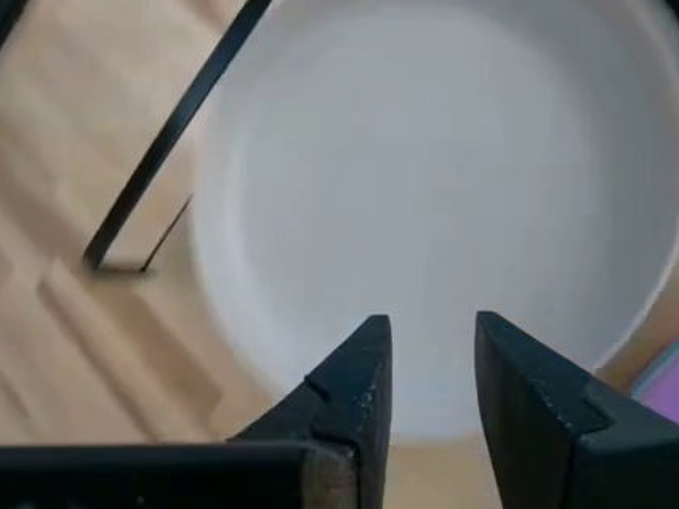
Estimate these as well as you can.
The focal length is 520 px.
With depth held fixed, what translation aligns the gripper with the cream plate at (447, 183)? Report lengths in m.
Answer: 0.015 m right / 0.006 m up
From where this photo was taken, how far away is the cream plate at (447, 183)? Report lengths in m.
Answer: 0.213 m
